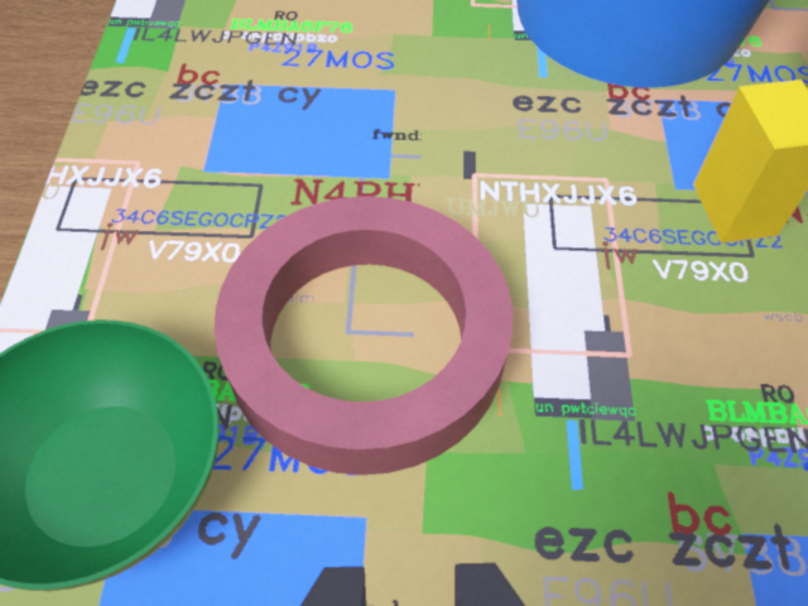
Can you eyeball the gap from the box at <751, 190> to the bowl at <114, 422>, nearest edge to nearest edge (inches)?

8.7 inches.

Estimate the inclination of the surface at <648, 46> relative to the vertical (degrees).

7 deg.

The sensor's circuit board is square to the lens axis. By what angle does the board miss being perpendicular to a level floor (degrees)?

57 deg.

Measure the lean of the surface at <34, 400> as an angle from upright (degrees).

42 deg.

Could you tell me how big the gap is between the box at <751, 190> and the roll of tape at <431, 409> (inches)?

4.1 inches.

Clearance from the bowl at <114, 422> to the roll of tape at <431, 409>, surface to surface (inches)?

0.3 inches.

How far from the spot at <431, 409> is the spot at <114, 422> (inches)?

4.7 inches.

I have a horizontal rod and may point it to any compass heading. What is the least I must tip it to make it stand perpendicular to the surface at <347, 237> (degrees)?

1 deg.

